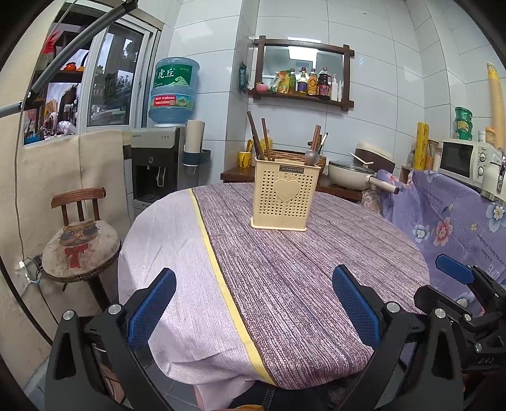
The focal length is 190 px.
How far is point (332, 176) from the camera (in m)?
1.001
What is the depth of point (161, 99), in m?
0.789
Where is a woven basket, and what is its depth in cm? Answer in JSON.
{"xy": [280, 153], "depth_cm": 100.2}
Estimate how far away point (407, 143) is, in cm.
111.7
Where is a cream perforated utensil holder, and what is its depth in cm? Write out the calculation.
Position in the image: (285, 184)
Endpoints: (253, 192), (312, 197)
Span in the image = sqrt((312 - 253)**2 + (197 - 192)**2) = 59 px
Physical span ~ 13.1 cm
Depth = focal length * physical span / span in the image = 190 * 13.1 / 59 = 42.2 cm
